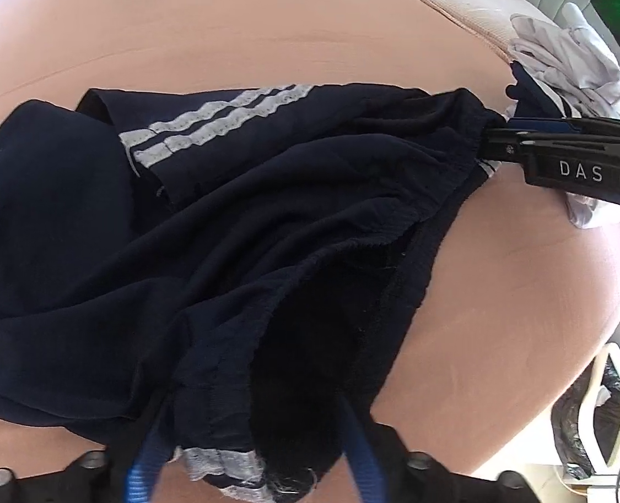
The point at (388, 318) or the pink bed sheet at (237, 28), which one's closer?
The point at (388, 318).

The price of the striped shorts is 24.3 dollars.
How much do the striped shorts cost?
24.3 dollars

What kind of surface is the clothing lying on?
It is lying on a padded-looking surface covered in smooth peach-pink fabric.

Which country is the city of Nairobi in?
Nairobi is in Kenya.

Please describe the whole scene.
A dark navy garment with white stripes and a gathered waistband is spread out on a peach-pink fabric surface. Black gripper parts reach in from the right and the bottom edge, and the one on the right is at the edge of the garment. Some white crumpled fabric lies in the upper right corner.

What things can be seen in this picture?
There is a dark navy garment with white stripes, a peach-pink fabric surface, black gripper parts, some crumpled white fabric and a pale curved object at the lower right.

